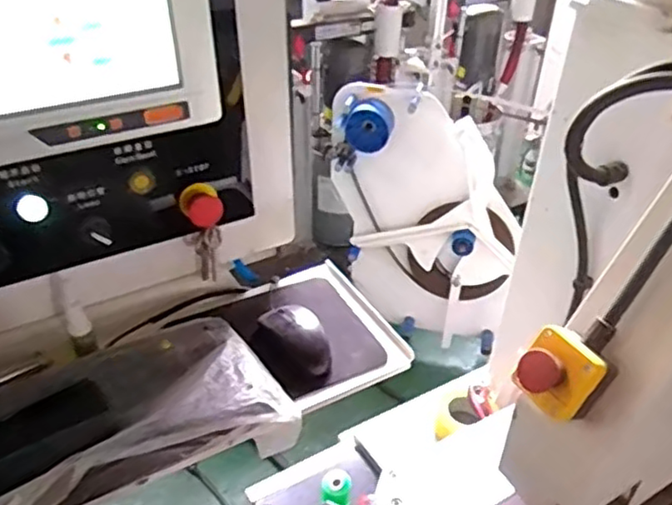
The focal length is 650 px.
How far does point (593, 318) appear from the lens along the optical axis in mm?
606

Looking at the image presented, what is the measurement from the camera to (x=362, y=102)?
186.0 centimetres

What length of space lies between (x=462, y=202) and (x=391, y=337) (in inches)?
48.80

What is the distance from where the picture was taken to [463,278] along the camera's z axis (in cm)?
207.0

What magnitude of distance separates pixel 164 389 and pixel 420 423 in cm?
73.2

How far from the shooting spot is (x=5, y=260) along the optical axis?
0.69m

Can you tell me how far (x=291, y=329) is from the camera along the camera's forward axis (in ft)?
2.42

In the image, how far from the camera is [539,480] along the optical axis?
2.178 feet

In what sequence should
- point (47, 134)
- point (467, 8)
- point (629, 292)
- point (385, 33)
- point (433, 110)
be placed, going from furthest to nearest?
point (467, 8)
point (385, 33)
point (433, 110)
point (47, 134)
point (629, 292)

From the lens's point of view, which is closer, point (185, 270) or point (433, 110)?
point (185, 270)

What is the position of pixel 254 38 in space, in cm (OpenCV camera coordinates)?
(-8.6, -23.1, 74.7)

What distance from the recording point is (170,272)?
800 mm

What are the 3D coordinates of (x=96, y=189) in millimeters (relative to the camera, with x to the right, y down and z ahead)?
(-248, -63, 714)

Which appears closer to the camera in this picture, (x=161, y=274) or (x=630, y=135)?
(x=161, y=274)

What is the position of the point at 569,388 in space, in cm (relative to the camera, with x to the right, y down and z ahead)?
(21.1, 12.3, 56.7)

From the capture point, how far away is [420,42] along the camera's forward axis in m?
2.43

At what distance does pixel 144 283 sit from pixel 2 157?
0.21 m

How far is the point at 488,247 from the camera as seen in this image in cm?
200.2

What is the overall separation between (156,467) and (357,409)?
1.33m

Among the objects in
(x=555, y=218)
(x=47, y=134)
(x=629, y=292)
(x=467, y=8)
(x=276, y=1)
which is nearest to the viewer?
(x=629, y=292)

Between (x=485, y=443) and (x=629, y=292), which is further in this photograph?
(x=485, y=443)

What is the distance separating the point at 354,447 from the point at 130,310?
24.51 inches

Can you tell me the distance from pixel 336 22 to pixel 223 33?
62.28 inches
